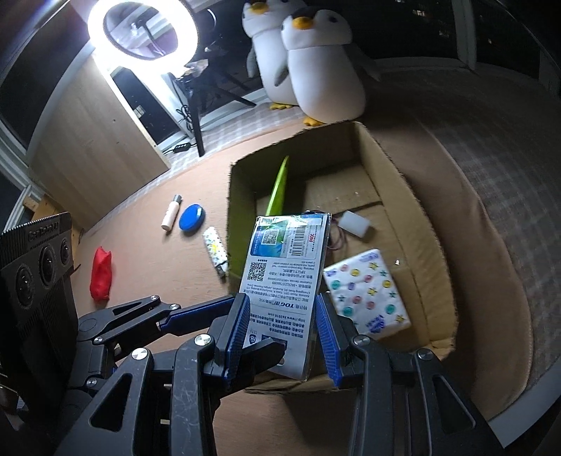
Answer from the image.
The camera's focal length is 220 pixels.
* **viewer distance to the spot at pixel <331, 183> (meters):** 0.259
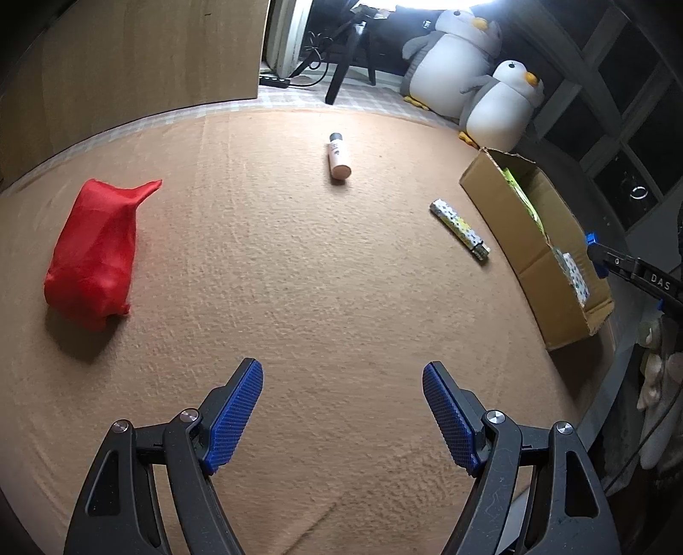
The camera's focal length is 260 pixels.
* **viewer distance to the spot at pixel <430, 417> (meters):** 0.183
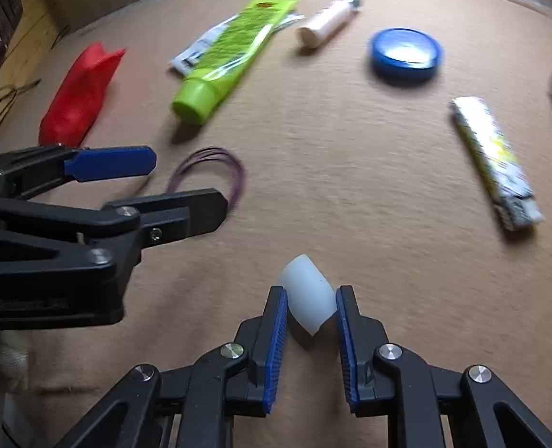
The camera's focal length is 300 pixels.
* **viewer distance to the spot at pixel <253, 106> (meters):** 0.181
